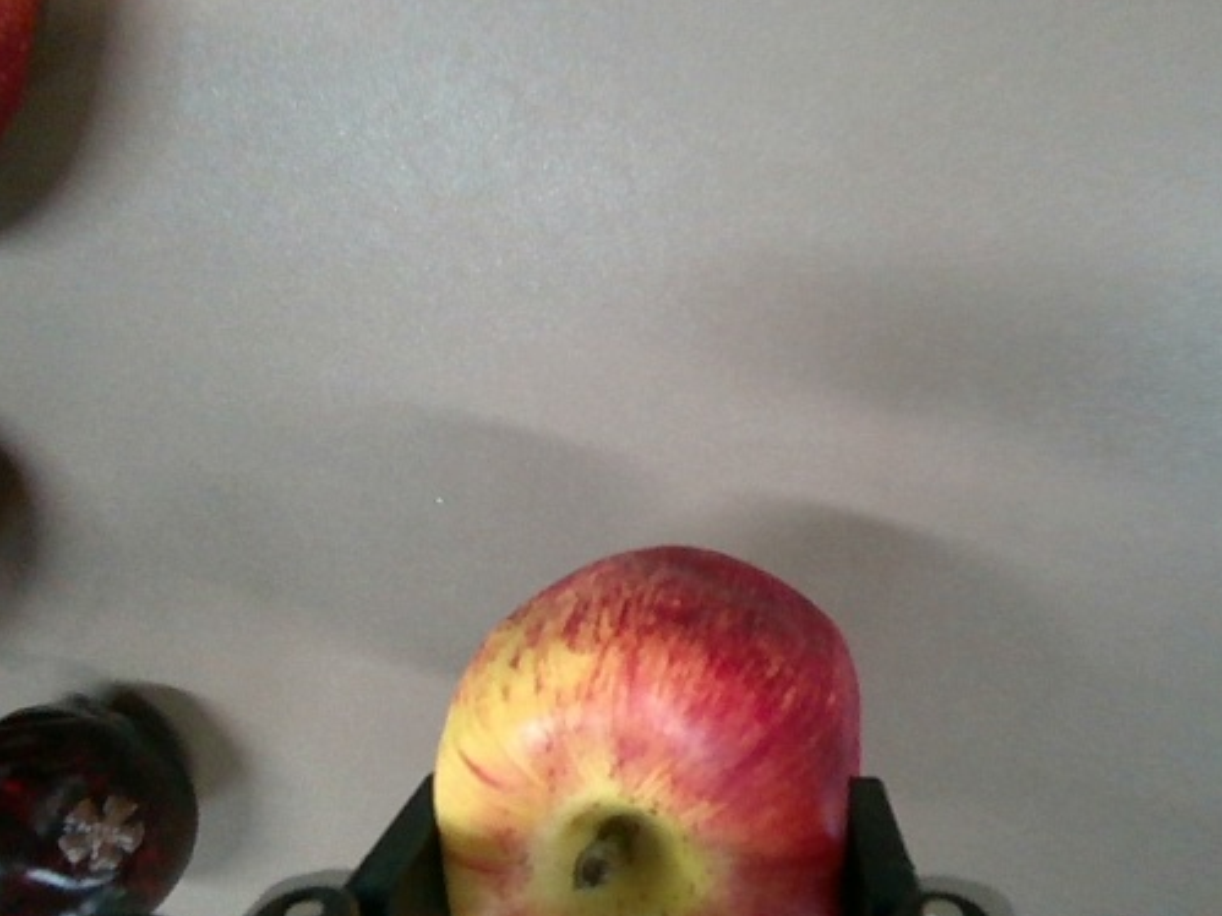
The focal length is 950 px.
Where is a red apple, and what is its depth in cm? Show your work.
Location: (650, 750)
Endpoints: (437, 774), (845, 812)
Size in the image = √((845 - 437)² + (812 - 774)²) = 410 px
Actual size ≈ 5.9 cm
Depth = focal length · actual size / size in the image = 950 · 5.9 / 410 = 13.7 cm
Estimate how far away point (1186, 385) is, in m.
0.22
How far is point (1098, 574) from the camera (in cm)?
22.9
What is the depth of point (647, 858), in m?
0.13
